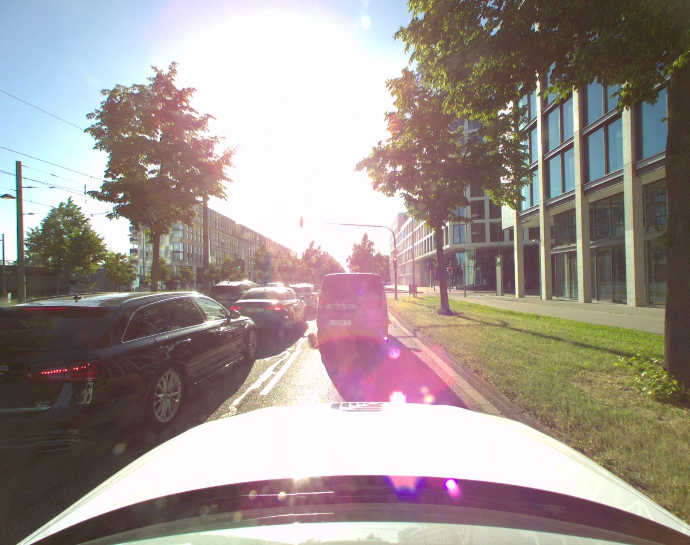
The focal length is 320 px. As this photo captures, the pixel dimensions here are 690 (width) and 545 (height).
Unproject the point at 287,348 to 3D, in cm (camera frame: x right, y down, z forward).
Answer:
(-133, 176, 757)

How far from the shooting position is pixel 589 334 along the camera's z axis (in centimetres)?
818

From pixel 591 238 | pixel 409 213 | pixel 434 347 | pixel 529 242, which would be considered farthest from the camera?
pixel 529 242

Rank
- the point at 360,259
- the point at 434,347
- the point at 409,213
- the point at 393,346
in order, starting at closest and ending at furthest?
the point at 434,347 → the point at 393,346 → the point at 409,213 → the point at 360,259

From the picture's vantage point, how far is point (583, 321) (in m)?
11.7

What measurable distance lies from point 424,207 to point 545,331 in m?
6.72

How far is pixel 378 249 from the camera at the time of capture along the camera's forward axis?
2749 inches

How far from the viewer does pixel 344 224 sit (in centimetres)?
2378

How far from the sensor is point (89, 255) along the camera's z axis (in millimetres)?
24155

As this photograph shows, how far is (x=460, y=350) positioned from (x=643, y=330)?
718 centimetres

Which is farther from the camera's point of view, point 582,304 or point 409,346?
point 582,304

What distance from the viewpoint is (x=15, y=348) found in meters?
2.68

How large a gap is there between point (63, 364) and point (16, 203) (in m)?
24.5

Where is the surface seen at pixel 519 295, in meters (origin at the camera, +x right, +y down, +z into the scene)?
(15.63, 2.06, 28.18)

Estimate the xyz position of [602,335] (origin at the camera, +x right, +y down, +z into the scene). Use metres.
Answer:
(6.55, 1.57, 7.92)

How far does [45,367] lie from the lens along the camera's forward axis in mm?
2650

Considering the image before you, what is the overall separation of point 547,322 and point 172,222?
16.6 meters

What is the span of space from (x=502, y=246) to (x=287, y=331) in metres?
47.0

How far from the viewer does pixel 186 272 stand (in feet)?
196

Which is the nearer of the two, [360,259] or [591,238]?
[591,238]

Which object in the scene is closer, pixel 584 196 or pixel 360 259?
pixel 584 196

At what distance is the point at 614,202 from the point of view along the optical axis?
21917 mm

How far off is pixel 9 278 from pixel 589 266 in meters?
49.4
